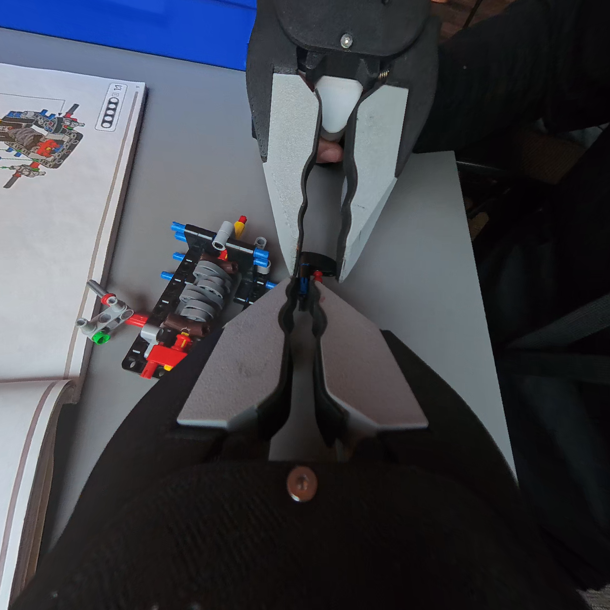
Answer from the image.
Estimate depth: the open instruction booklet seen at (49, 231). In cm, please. 16.2
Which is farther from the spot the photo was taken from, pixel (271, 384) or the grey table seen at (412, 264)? grey table seen at (412, 264)
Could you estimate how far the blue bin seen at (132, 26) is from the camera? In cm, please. 23.5
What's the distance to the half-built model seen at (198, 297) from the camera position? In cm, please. 13.6
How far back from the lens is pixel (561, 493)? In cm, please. 18.6
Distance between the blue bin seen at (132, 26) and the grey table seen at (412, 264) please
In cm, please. 33.3
